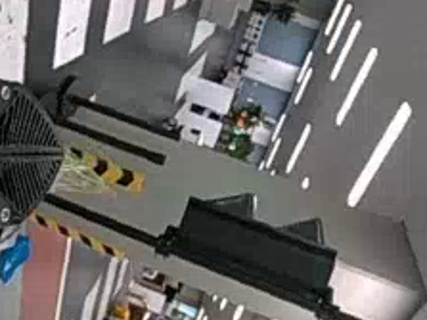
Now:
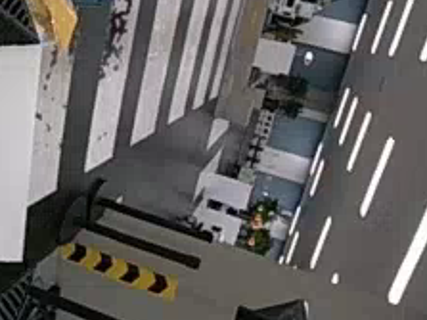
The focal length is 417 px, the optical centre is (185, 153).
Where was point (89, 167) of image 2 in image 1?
[57, 64]
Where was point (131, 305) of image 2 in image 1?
[100, 197]
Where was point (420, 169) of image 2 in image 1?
[395, 80]
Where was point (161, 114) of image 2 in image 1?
[138, 12]
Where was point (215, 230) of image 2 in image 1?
[194, 133]
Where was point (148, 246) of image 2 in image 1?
[118, 143]
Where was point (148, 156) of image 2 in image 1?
[123, 55]
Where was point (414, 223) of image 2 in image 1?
[381, 132]
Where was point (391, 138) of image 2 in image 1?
[374, 49]
